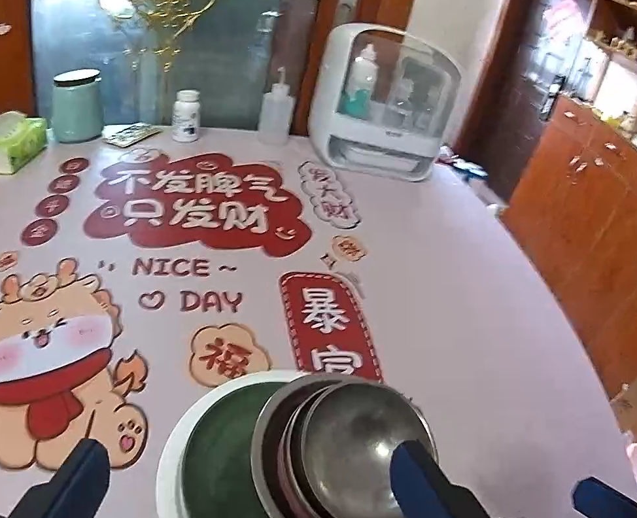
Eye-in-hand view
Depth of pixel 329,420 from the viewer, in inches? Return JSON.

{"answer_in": 9.8}

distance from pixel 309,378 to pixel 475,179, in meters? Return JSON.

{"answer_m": 2.913}

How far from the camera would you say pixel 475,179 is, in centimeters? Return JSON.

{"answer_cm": 284.7}

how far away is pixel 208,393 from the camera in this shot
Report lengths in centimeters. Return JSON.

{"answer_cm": 32.6}

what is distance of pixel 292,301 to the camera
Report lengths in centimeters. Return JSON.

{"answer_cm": 46.9}

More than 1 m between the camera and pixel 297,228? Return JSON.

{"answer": false}

